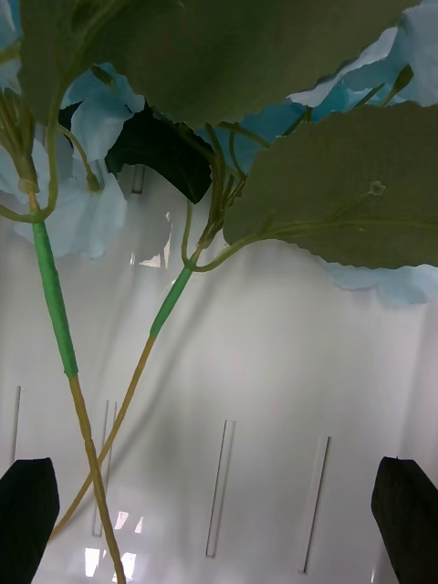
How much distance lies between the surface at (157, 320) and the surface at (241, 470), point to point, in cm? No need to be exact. 9 centimeters
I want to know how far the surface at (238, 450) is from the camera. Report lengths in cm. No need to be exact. 18 centimeters
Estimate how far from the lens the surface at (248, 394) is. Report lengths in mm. 176 millimeters
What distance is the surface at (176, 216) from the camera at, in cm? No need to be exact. 17 centimeters
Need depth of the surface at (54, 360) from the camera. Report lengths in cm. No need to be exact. 18 centimeters
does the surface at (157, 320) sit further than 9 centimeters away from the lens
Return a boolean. true
